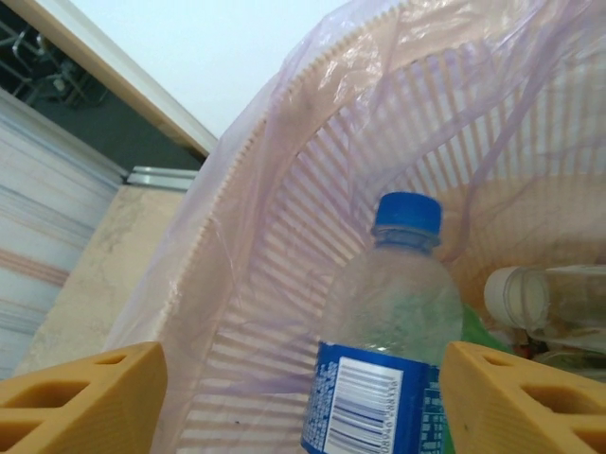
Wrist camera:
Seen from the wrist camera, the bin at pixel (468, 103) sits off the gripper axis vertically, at 5 cm up.
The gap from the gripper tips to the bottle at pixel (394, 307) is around 6 cm.
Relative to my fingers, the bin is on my right.
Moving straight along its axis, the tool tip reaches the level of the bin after 7 cm.
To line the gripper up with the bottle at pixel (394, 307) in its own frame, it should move 4 cm right and 2 cm down.
